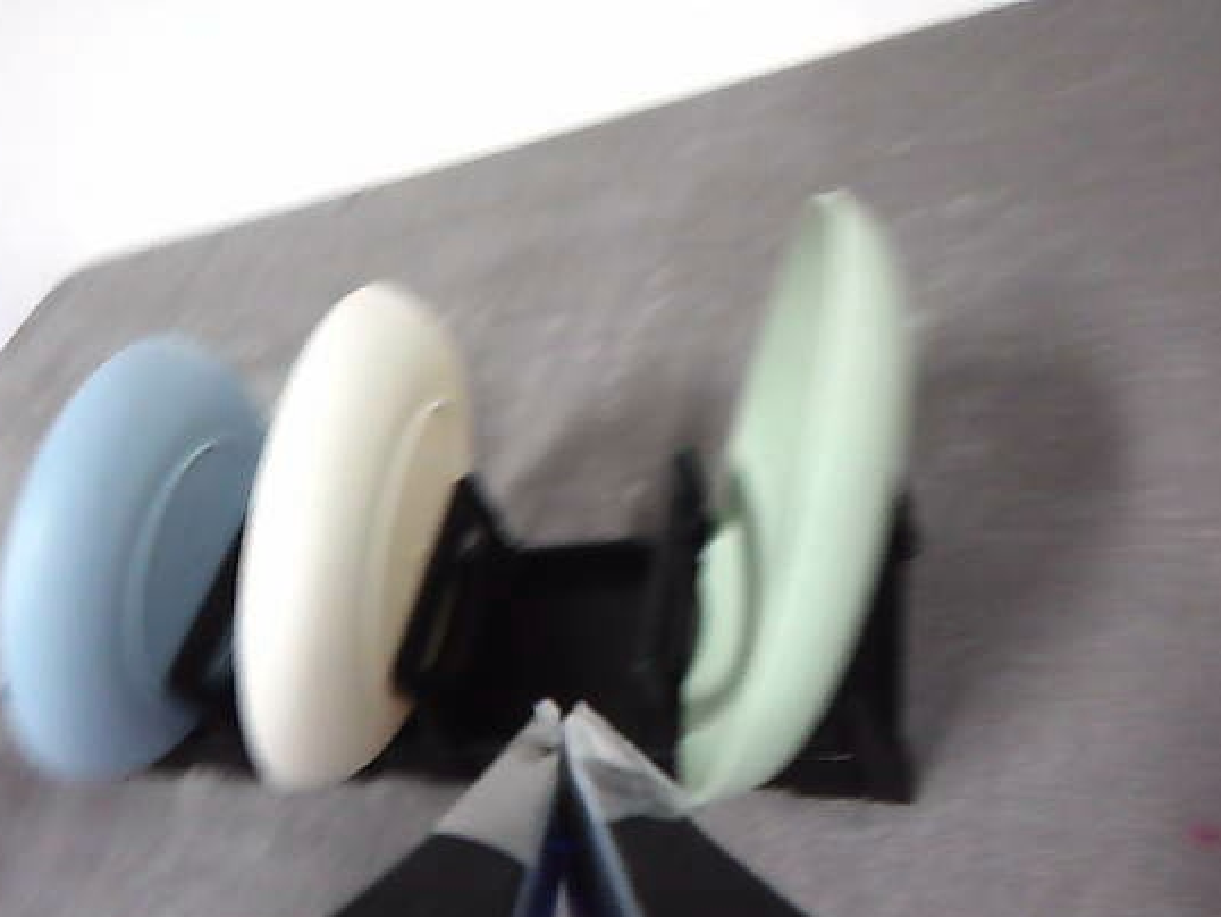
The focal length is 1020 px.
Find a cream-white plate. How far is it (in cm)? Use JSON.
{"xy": [346, 525], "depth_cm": 32.3}
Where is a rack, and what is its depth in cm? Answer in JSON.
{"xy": [579, 611], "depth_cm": 46.7}
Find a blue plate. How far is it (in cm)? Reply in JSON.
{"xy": [114, 545], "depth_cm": 39.8}
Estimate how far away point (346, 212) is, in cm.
84.6
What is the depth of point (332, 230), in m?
0.83
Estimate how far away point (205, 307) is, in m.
0.84
